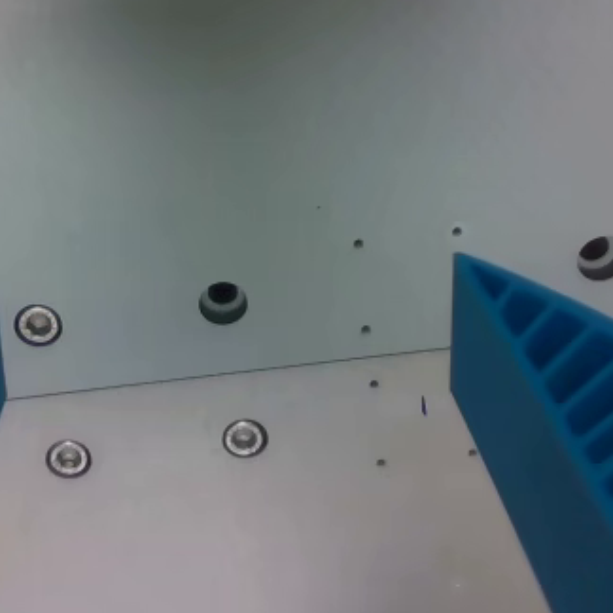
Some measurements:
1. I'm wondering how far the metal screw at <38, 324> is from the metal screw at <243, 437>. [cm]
9.6cm
